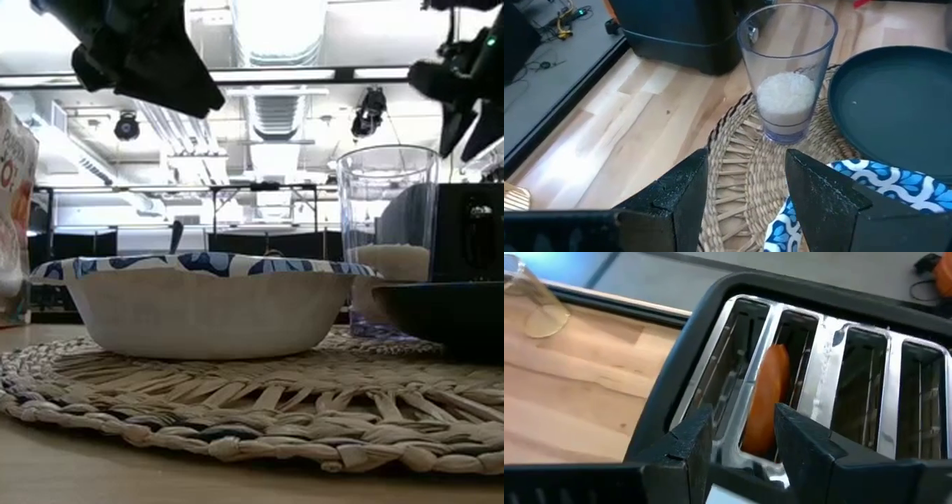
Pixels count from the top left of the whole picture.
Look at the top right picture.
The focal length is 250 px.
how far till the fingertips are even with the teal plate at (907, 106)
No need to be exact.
8 inches along the approach axis.
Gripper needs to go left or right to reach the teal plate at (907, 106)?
The teal plate at (907, 106)? right.
